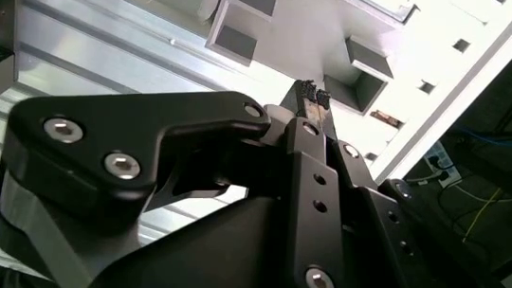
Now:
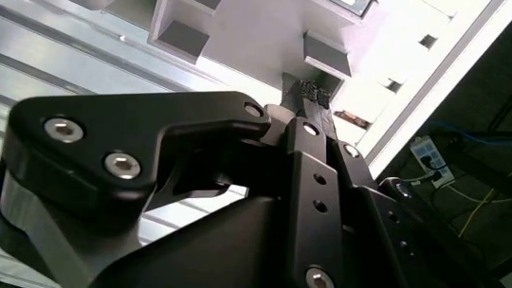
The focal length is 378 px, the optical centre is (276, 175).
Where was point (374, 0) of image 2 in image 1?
[415, 7]
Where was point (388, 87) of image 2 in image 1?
[421, 88]
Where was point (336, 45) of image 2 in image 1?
[376, 50]
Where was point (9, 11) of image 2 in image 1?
[67, 17]
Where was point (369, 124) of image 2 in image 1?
[401, 124]
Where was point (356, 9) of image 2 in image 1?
[399, 16]
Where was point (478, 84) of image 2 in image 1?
hidden
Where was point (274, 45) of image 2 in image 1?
[317, 49]
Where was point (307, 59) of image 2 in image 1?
[354, 62]
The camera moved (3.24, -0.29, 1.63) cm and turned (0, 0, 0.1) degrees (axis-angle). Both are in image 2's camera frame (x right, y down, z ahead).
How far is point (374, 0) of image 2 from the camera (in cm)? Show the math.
Same point in image 1: (415, 7)
Lens distortion: small
Without the rotation = (415, 7) rotated by (0, 0, -0.1) degrees = (415, 7)
Shift in x = 415 − 374 = 41 px
Pixels from centre = 415 − 276 = 139 px
Depth = (focal length × move right − pixels from centre × move ahead) / shift = (378 × 3.24 − 139 × 1.63) / 41 = (1224.72 − 226.57) / 41 = 998.15 / 41 = 24.3 cm
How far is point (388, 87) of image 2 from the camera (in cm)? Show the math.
Same point in image 1: (421, 88)
Lens distortion: small
Without the rotation = (421, 88) rotated by (0, 0, -0.1) degrees = (421, 88)
Shift in x = 421 − 388 = 33 px
Pixels from centre = 421 − 276 = 145 px
Depth = (focal length × move right − pixels from centre × move ahead) / shift = (378 × 3.24 − 145 × 1.63) / 33 = (1224.72 − 236.35) / 33 = 988.37 / 33 = 30.0 cm
